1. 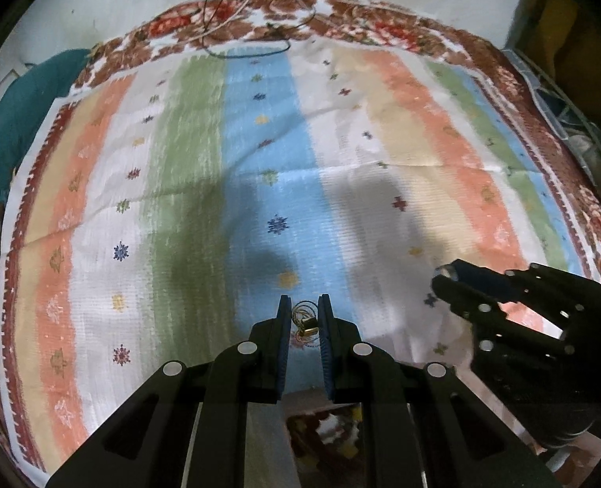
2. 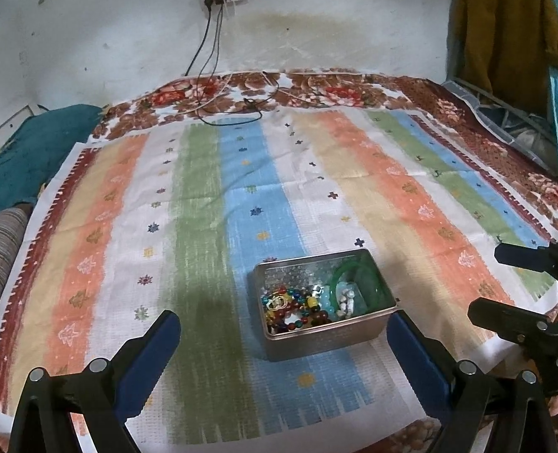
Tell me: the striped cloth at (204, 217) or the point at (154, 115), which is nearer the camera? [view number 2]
The striped cloth at (204, 217)

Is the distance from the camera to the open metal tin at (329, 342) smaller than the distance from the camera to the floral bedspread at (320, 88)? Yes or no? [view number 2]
Yes

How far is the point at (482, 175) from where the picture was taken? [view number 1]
31.5 centimetres

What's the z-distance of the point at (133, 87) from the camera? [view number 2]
84.4 centimetres

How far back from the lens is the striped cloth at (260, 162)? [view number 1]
27.7 centimetres

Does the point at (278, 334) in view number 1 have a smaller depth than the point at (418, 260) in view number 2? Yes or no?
Yes

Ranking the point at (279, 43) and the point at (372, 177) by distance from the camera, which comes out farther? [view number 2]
The point at (279, 43)

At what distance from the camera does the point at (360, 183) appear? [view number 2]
50.5 centimetres

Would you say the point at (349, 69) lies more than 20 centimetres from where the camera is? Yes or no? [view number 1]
Yes

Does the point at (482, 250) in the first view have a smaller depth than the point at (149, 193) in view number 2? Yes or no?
Yes

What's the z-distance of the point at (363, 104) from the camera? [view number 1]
33.6 centimetres

